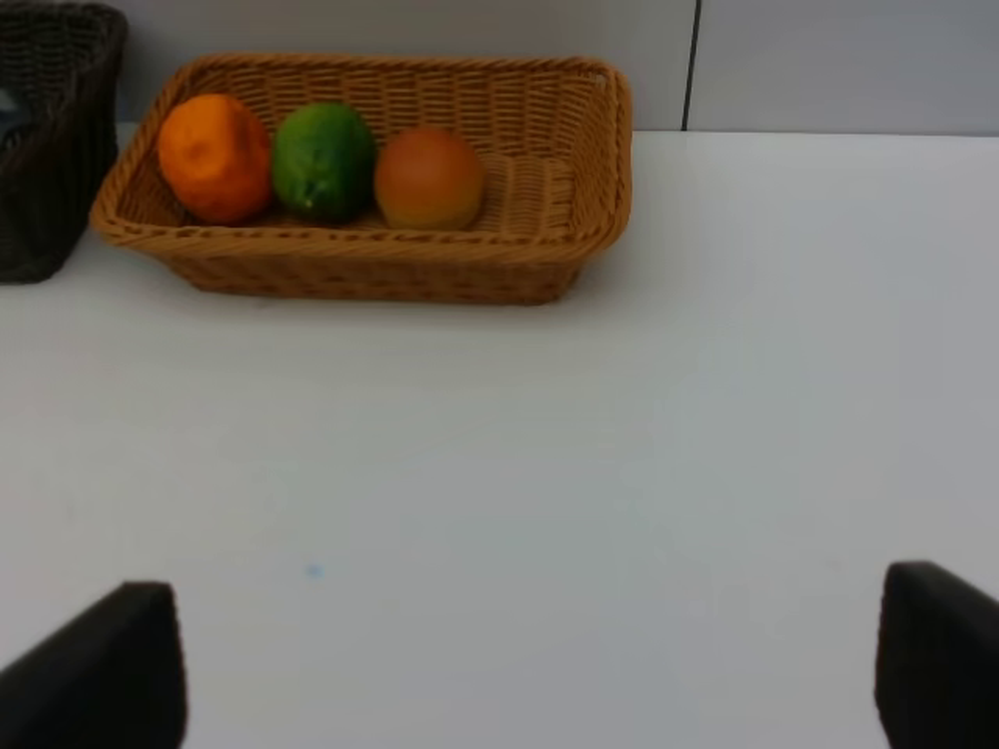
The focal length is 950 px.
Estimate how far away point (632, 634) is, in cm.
41.1
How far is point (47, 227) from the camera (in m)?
0.56
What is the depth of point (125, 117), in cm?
68.0
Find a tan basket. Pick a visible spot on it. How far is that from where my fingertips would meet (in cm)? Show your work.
Where the fingertips would meet: pixel (522, 613), depth ≈ 12.0 cm
Tan basket: pixel (389, 264), depth ≈ 51.2 cm
Ahead = object depth − fingertip depth = 51.2 − 12.0 = 39.2 cm
Right of the fingertips ≈ -6.4 cm
Down from the fingertips ≈ -9.1 cm
Distance = √(ahead² + right² + down²) = √(39.2² + (-6.4)² + (-9.1)²) = 40.7 cm
